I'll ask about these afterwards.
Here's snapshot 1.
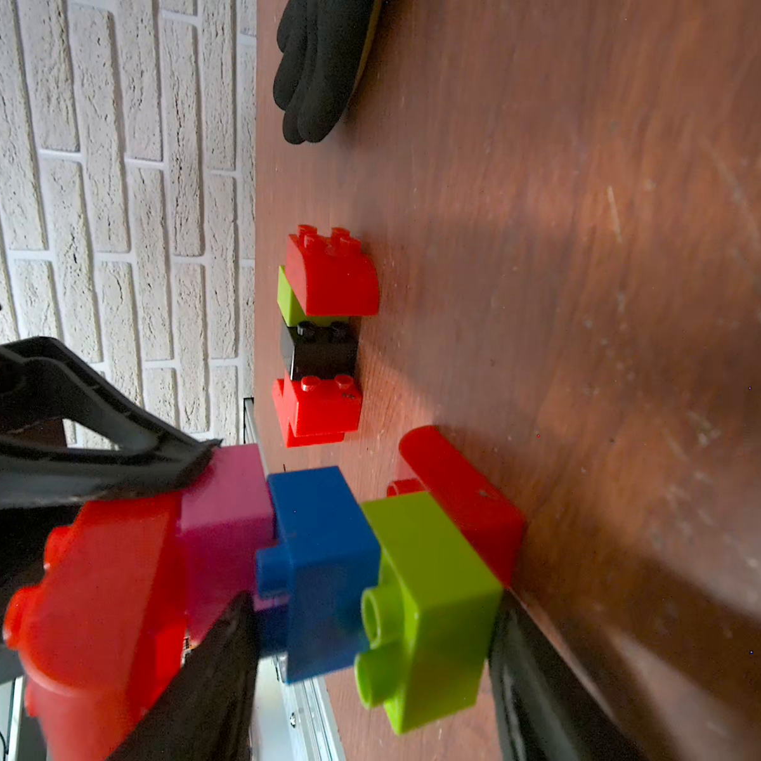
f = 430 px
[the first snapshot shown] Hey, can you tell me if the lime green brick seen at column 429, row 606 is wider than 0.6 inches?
Yes.
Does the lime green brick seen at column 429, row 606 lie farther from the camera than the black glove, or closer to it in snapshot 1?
Closer.
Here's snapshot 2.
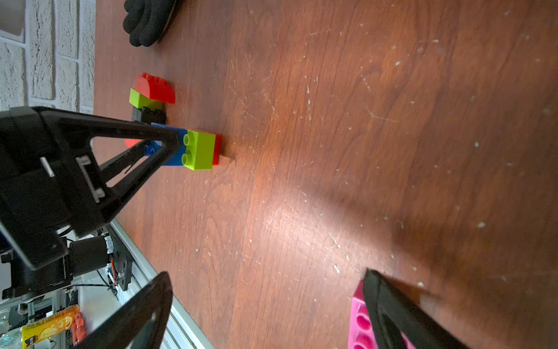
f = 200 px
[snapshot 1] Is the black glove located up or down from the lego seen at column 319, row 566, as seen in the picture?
Up.
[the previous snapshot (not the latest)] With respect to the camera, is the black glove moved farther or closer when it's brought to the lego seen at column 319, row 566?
Closer.
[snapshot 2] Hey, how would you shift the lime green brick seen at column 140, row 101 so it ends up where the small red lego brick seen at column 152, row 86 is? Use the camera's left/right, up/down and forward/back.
Right 1.0 inches, up 0.4 inches and back 0.7 inches.
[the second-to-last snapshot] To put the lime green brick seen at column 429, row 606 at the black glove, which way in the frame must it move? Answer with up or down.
Up.
